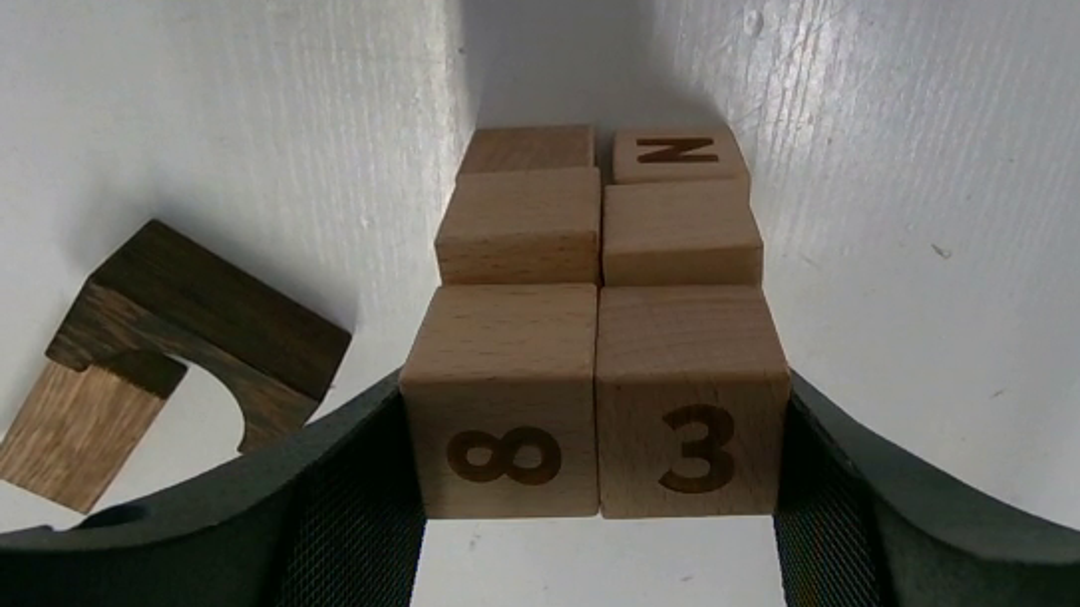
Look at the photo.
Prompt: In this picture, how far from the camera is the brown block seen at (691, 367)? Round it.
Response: 5in

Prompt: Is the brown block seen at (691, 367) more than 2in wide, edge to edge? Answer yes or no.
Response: no

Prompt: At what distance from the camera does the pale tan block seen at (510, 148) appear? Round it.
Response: 7in

